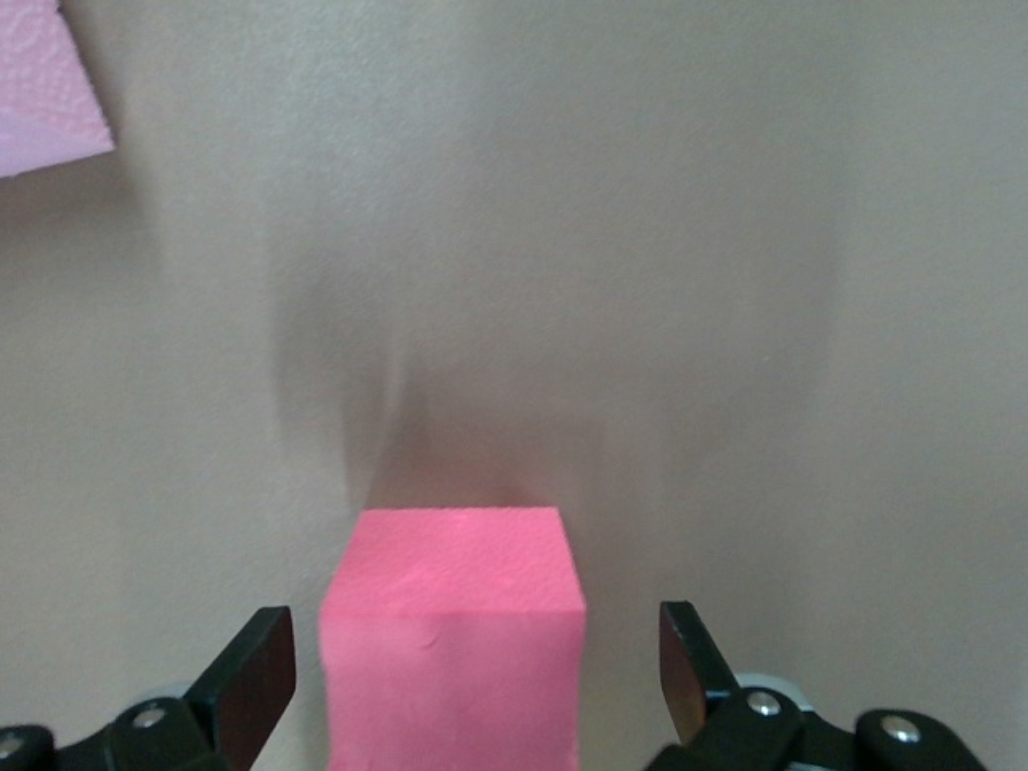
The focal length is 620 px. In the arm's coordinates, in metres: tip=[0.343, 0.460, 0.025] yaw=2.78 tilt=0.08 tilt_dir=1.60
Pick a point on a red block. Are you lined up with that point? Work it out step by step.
Red block: pixel (458, 561)
Where the gripper would land: (477, 614)
Offset right in the picture ≈ -0.004 m
Offset up in the picture ≈ 0.018 m
Picture right, in the arm's axes = (cos(yaw), sin(yaw)) = (cos(2.78), sin(2.78)) = (-0.935, 0.354)
Picture up, in the arm's axes = (-sin(yaw), cos(yaw)) = (-0.354, -0.935)
Move = offset right × picture right + offset up × picture up = -0.004 × (-0.935, 0.354) + 0.018 × (-0.354, -0.935) = (-0.003, -0.018) m
New position = tip + move = (0.343, 0.460) + (-0.003, -0.018) = (0.340, 0.442) m
Length of the move = √((-0.003)² + (-0.018)²) = 0.018 m
Lined up (within 0.02 m)? 0.018 < 0.02, so yes
